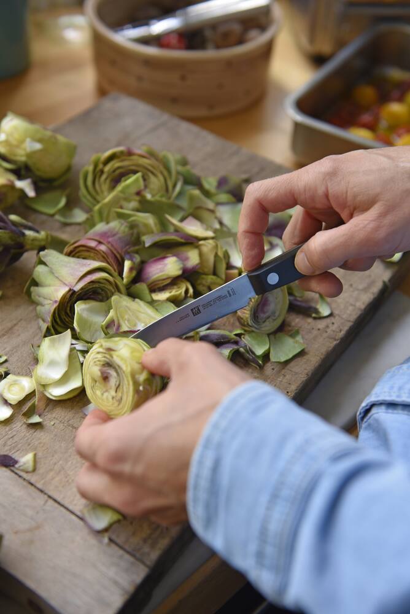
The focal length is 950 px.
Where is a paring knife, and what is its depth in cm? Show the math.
Position in the image: (223, 299)
Opposite edges: (137, 338), (301, 246)
Apparent span = √((301 − 137)² + (338 − 246)²) = 188 px
Real span ≈ 13.1 cm
Distance = focal length × real span ÷ apparent span = 950 × 13.1 ÷ 188 = 66.2 cm
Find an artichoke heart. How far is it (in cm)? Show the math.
Position in the image: (118, 376)
Opposite edges: (106, 338), (130, 411)
Apparent span = √((130 − 106)² + (411 − 338)²) = 77 px
Real span ≈ 5.0 cm
Distance = focal length × real span ÷ apparent span = 950 × 5.0 ÷ 77 = 61.7 cm
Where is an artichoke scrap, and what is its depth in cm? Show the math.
Position in the image: (68, 287)
Opposite edges: (34, 301), (115, 271)
Apparent span = √((115 − 34)² + (301 − 271)²) = 86 px
Real span ≈ 6.4 cm
Distance = focal length × real span ÷ apparent span = 950 × 6.4 ÷ 86 = 70.7 cm
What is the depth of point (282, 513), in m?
0.500
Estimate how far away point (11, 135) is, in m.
0.814
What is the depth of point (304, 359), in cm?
70.0
